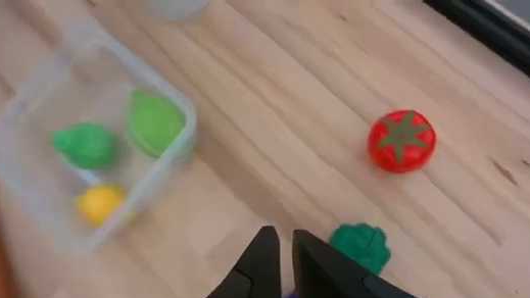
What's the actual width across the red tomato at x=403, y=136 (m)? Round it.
0.05 m, roughly.
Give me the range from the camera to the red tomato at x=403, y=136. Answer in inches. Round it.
The camera is 11 in from the red tomato at x=403, y=136.
